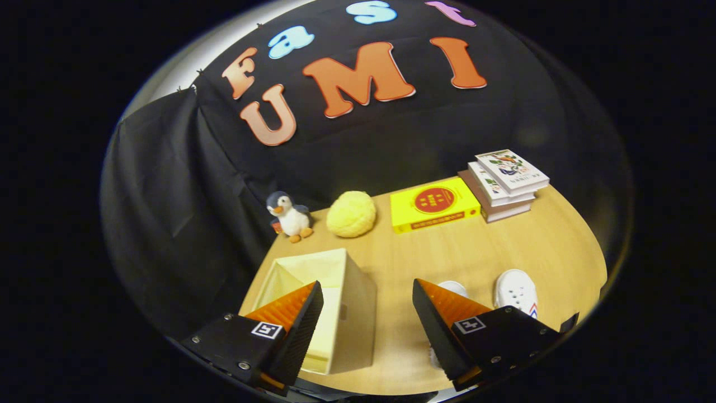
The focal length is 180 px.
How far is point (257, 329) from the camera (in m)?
0.062
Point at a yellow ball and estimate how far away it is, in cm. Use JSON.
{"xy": [351, 214], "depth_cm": 53.2}
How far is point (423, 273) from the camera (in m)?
0.375
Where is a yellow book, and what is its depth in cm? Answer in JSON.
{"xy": [433, 205], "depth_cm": 50.7}
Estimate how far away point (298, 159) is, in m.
0.813
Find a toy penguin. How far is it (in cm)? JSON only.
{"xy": [290, 216], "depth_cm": 64.6}
